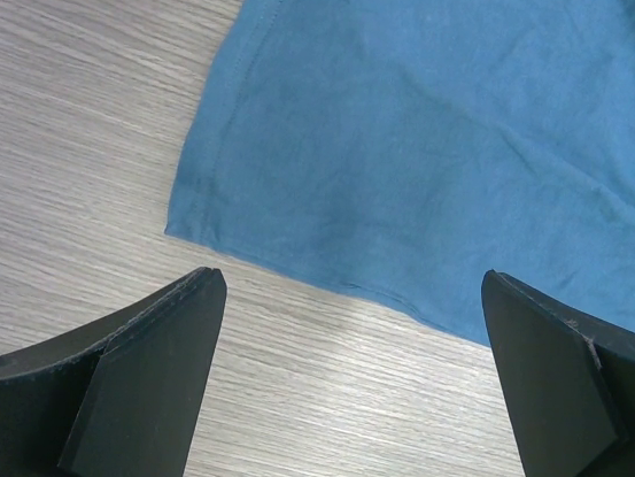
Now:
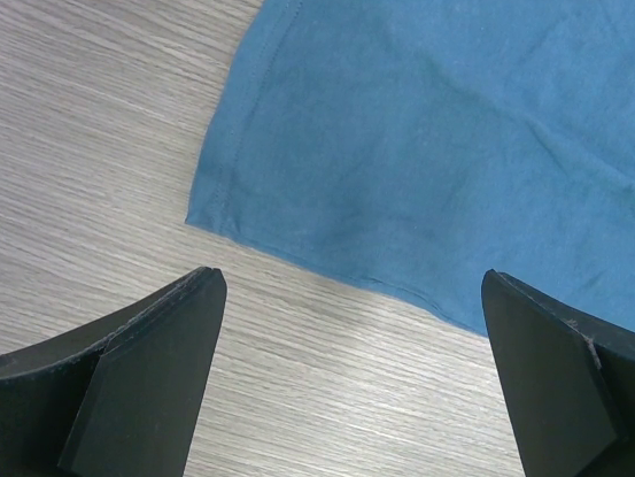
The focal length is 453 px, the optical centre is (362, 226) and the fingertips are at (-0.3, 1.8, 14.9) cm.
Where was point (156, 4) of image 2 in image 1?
[132, 16]
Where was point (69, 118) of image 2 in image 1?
[46, 131]
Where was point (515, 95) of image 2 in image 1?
[486, 103]
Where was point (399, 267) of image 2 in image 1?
[377, 272]
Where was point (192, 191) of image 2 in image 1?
[170, 201]
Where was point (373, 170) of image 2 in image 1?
[350, 178]
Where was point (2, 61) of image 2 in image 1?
out of view
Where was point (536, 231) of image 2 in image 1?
[510, 234]
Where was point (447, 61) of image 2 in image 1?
[420, 70]
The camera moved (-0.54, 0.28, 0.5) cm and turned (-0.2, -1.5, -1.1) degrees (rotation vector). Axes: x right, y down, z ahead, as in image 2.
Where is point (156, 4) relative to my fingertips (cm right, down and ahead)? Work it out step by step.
In image 1: (132, 16)
Lens distortion: small
Without the rotation = (132, 16) rotated by (0.2, 1.5, 1.1) degrees = (150, 13)
Shift in y = 13 − 4 = 9 px, too small to triangulate
Estimated depth ≈ 23.0 cm
Right of the camera ≈ -10.6 cm
Down from the camera ≈ -11.5 cm
From the fingertips = (right, down, depth) − fingertips = (-10.6, -11.5, 23.0) − (-0.3, 1.8, 14.9) = (-10.3, -13.3, 8.1) cm
Between the fingers? no
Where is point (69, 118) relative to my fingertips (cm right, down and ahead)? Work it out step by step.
In image 1: (46, 131)
Lens distortion: small
Without the rotation = (46, 131) rotated by (0.2, 1.5, 1.1) degrees = (65, 125)
Shift in y = 125 − 118 = 7 px, too small to triangulate
Estimated depth ≈ 23.2 cm
Right of the camera ≈ -15.3 cm
Down from the camera ≈ -5.6 cm
From the fingertips = (right, down, depth) − fingertips = (-15.3, -5.6, 23.2) − (-0.3, 1.8, 14.9) = (-15.0, -7.4, 8.3) cm
Between the fingers? no
